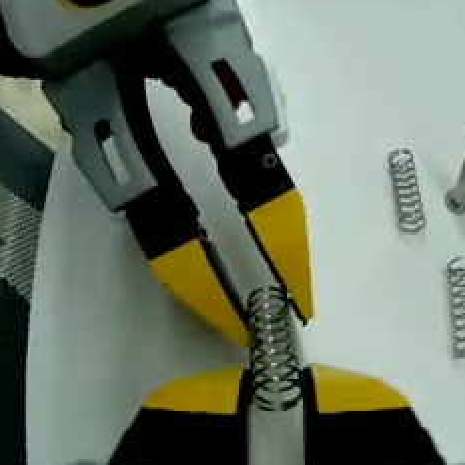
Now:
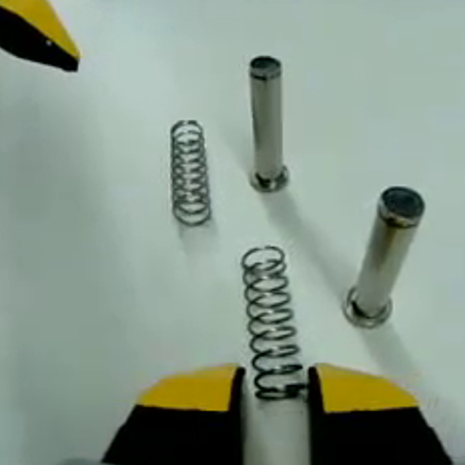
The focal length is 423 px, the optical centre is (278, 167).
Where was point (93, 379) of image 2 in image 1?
[338, 340]
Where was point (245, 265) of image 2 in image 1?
[450, 268]
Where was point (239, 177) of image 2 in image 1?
[437, 197]
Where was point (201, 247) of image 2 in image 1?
[415, 250]
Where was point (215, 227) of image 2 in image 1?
[424, 235]
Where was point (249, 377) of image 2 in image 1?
[446, 342]
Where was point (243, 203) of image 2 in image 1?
[441, 218]
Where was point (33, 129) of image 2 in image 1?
hidden
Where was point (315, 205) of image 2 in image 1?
out of view
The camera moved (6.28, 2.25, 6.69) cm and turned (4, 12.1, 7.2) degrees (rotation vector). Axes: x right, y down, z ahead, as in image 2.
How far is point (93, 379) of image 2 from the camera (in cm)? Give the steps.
Match in image 1: (338, 340)
Lens distortion: too large to triangulate
Estimated depth ≈ 11.9 cm
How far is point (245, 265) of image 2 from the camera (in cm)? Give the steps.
Match in image 1: (450, 268)
Lens distortion: too large to triangulate
Estimated depth ≈ 15.2 cm
